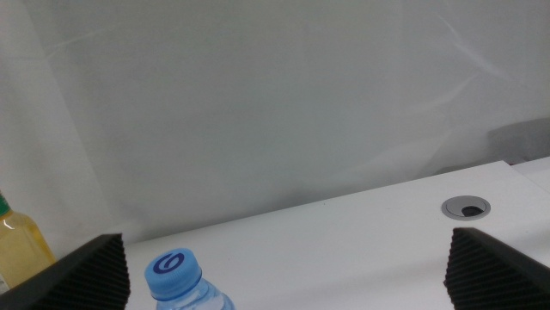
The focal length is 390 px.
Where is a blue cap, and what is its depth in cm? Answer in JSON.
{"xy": [173, 271], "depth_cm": 22.5}
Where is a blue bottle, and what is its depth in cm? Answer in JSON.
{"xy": [182, 292], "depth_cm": 22.4}
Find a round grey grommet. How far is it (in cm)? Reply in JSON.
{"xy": [465, 207], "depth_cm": 48.0}
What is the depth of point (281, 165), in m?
0.58
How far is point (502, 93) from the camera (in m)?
0.58
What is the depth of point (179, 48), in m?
0.51
